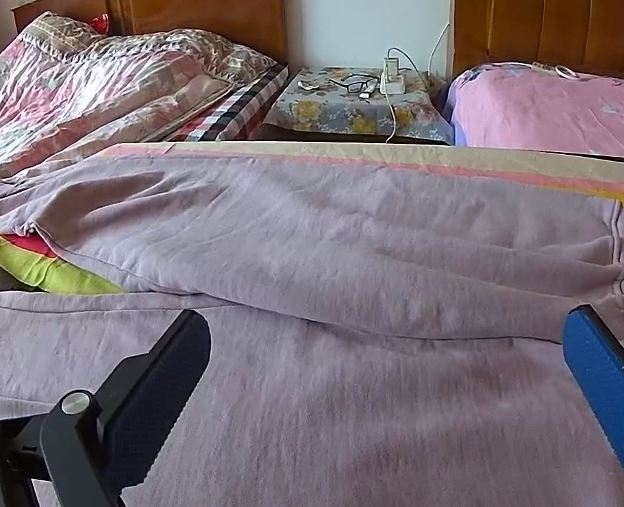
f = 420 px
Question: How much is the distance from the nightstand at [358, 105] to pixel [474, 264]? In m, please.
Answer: 0.987 m

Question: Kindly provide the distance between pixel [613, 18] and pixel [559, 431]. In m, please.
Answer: roughly 1.456 m

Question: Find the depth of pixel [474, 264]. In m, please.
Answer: I'd estimate 0.299 m.

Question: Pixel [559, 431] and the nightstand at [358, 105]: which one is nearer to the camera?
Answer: Looks like pixel [559, 431].

